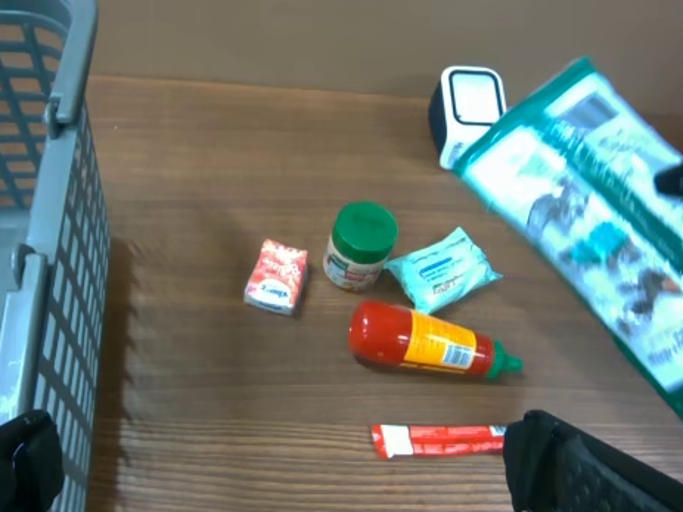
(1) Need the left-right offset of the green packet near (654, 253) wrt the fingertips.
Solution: Right 10.9 inches.
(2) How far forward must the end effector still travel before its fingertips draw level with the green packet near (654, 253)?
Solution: 10.2 inches.
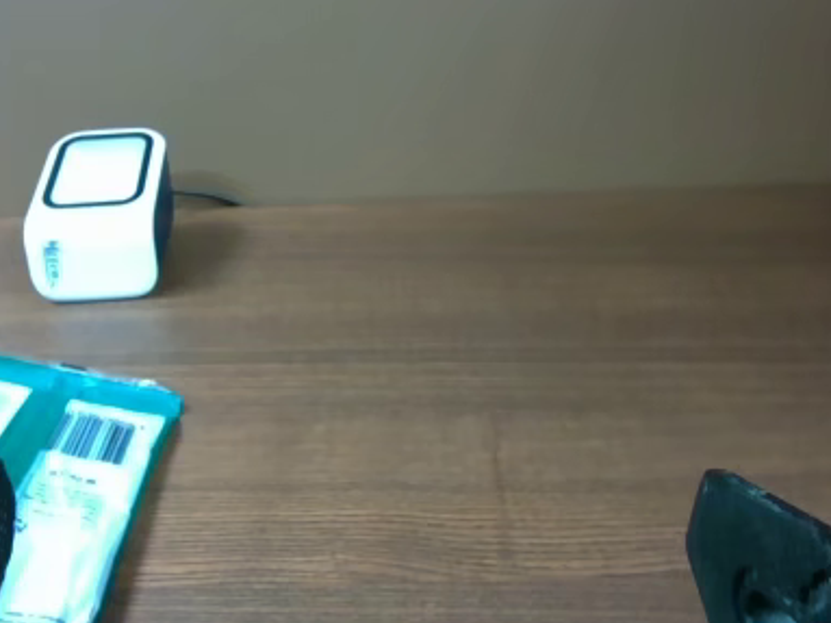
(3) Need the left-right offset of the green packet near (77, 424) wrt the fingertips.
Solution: Left 5.3 inches.
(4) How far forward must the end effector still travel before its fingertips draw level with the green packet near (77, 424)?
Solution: 8.0 inches.
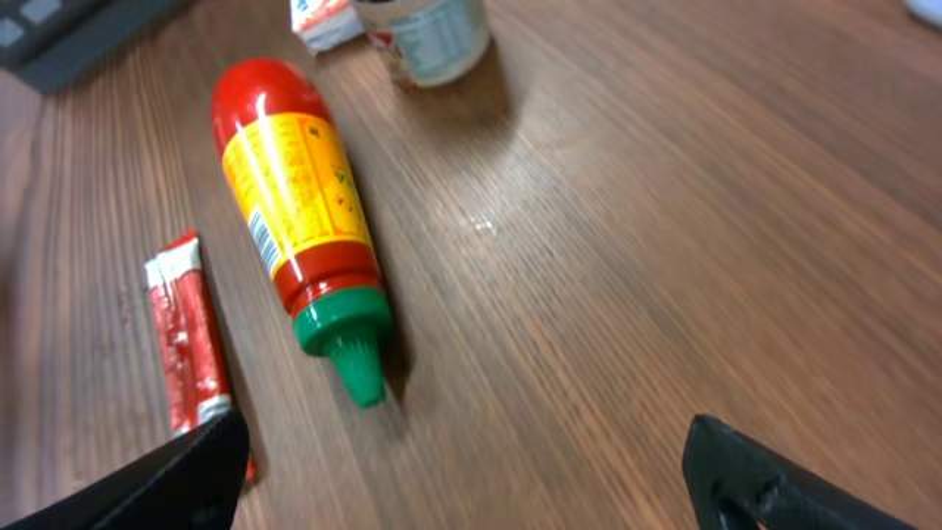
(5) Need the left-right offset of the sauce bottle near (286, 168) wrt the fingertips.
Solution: Left 3.1 inches.
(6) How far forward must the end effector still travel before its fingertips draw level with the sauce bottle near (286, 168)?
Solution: 5.3 inches.
